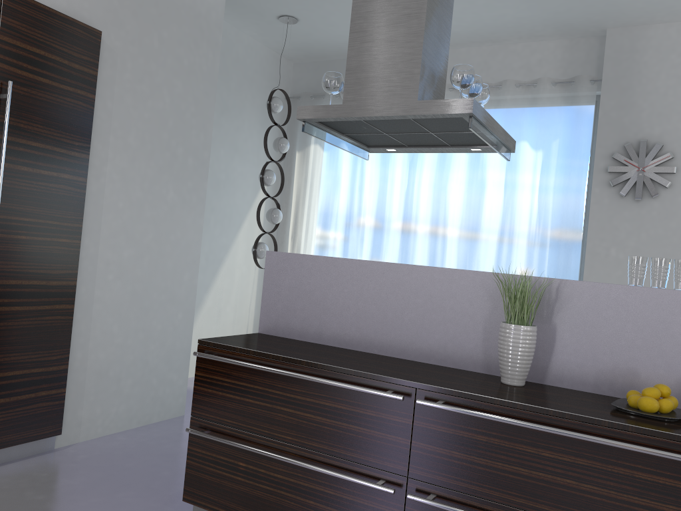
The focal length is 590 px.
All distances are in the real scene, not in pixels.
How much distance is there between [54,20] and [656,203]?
4.55m

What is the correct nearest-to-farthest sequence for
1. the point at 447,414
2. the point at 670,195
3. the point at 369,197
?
the point at 447,414
the point at 670,195
the point at 369,197

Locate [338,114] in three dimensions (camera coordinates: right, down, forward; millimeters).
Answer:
(-12, -741, 3094)

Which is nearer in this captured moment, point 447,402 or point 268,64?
point 447,402

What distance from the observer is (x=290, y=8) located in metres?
5.32

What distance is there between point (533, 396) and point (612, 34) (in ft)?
13.5

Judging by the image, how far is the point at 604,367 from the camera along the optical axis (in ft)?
7.76

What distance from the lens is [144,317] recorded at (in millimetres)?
4051

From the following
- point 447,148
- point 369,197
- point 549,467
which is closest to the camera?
point 549,467

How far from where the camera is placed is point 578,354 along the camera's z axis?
2414 millimetres

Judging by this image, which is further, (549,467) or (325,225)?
(325,225)

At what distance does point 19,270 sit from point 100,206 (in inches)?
26.3

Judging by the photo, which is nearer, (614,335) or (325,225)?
(614,335)

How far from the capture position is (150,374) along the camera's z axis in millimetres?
4144

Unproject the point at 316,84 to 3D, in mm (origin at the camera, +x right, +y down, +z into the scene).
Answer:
(-275, -1940, 6680)

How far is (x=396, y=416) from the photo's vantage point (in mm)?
2278

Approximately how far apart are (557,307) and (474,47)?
160 inches

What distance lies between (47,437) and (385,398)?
2221mm

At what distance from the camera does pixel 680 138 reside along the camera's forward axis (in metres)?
4.80

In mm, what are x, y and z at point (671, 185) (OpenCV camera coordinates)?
(2698, -567, 4809)

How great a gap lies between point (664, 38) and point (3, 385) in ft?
17.8

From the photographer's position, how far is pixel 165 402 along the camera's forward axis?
4294 millimetres

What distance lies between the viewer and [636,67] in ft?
16.3
